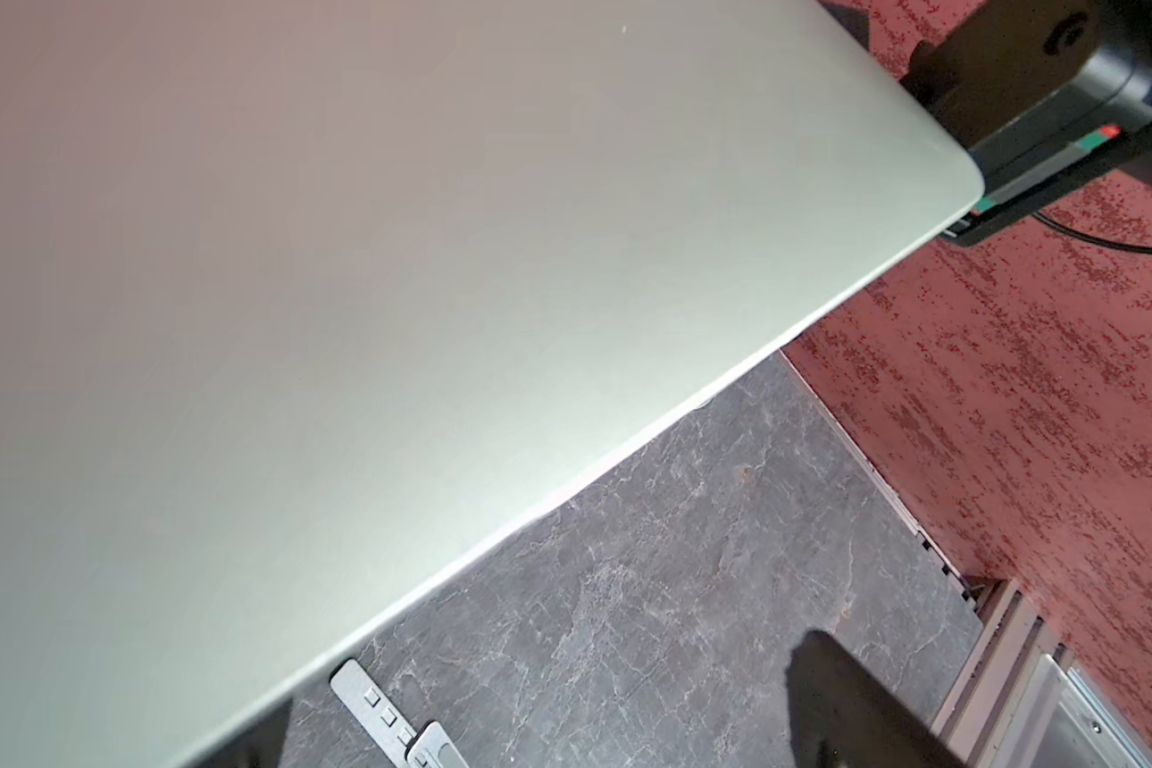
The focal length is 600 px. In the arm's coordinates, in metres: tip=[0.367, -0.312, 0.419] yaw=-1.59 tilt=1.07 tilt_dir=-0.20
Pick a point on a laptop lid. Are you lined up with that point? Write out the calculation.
Laptop lid: at (242, 207)
Where the gripper would land if lowered straight down: (360, 716)
Error right in the picture ≈ -0.054 m
Error up in the picture ≈ 0.052 m
Picture right, in the arm's axes = (cos(yaw), sin(yaw)) = (cos(-1.59), sin(-1.59)) = (-0.019, -1.000)
Picture up, in the arm's axes = (-sin(yaw), cos(yaw)) = (1.000, -0.019)
Move = error right * picture right + error up * picture up = -0.054 * (-0.019, -1.000) + 0.052 * (1.000, -0.019) = (0.053, 0.053) m
New position = tip + move = (0.367, -0.312) + (0.053, 0.053) = (0.420, -0.259) m
Length of the move = sqrt(0.053^2 + 0.053^2) = 0.075 m
Lined up (within 0.02 m)? 0.075 >= 0.02, so no
